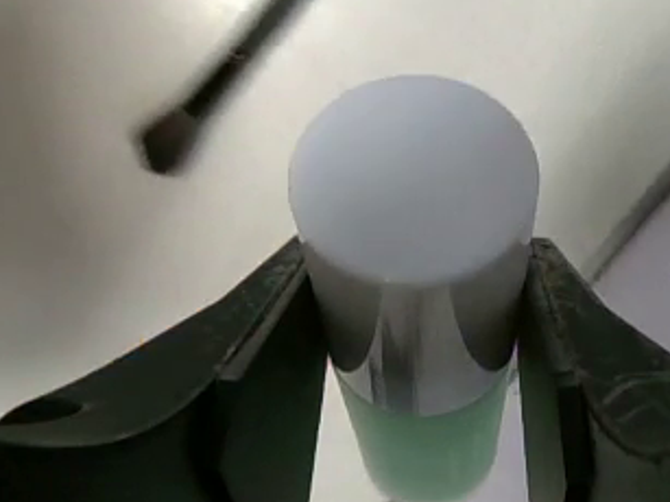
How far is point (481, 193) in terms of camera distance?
0.11m

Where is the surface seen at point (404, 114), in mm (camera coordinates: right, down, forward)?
(10, -19, 117)

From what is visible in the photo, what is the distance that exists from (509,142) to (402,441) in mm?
64

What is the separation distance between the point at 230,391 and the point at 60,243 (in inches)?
13.83

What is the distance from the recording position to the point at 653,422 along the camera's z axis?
0.07 meters

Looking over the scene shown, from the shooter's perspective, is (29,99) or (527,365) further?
(29,99)

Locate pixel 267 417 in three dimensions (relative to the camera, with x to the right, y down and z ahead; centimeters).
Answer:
(-0.7, 1.9, 10.1)

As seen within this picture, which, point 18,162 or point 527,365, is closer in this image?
point 527,365

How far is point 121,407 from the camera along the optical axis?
0.08 metres

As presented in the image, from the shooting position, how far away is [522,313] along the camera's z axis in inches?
4.79

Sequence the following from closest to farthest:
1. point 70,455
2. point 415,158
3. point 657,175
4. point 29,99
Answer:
1. point 70,455
2. point 415,158
3. point 657,175
4. point 29,99

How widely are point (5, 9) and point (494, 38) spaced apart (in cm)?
21.2

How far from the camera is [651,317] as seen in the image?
38.6 cm

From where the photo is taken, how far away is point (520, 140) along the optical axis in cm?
11.3

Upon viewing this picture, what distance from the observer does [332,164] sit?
11.5cm

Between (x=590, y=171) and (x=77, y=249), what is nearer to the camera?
(x=590, y=171)

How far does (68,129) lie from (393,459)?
284mm

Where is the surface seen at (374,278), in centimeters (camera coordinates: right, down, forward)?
(0.5, 0.3, 10.8)

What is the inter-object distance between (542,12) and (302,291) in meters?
0.27

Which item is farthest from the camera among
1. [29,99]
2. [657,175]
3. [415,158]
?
[29,99]

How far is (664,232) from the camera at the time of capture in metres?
0.37

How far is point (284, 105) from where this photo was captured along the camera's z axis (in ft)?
1.25

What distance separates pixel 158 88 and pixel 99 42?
0.03m
